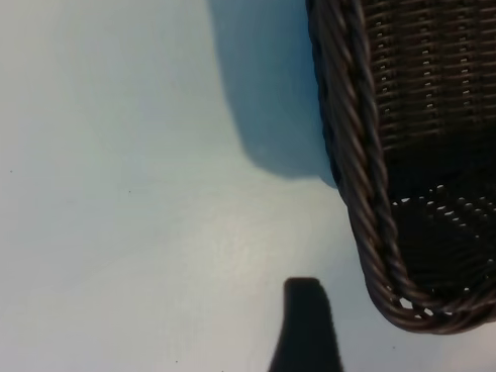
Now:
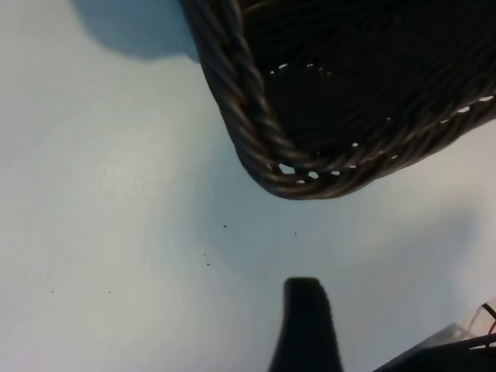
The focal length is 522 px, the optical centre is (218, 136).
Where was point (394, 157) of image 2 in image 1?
out of view
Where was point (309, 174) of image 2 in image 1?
[425, 310]
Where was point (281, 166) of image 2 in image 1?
[401, 300]
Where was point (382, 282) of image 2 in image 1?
out of view
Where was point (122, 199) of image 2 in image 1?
[249, 290]
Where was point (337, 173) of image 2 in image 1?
[450, 313]
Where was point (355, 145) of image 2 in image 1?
[466, 289]
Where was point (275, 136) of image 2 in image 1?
[400, 276]
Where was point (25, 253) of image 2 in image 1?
[166, 322]
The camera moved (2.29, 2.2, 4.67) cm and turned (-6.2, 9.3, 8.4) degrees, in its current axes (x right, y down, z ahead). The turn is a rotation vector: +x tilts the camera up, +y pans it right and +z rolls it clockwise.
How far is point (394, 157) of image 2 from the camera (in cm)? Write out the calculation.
Match in image 1: out of view, so can't triangulate
Estimated depth ≈ 18.2 cm
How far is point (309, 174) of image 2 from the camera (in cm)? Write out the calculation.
Match in image 1: (425, 310)
Lens distortion: small
With the camera's turn undone = (425, 310) rotated by (6.2, -9.3, -8.4) degrees = (345, 219)
Shift in y = 219 - 174 = 45 px
Pixels from centre = 219 - 136 = 83 px
Depth = (focal length * move down - pixels from centre * move ahead) / shift = (522 * 2.2 - 83 * 4.67) / 45 = (1148.4 - 387.61) / 45 = 760.79 / 45 = 16.9 cm
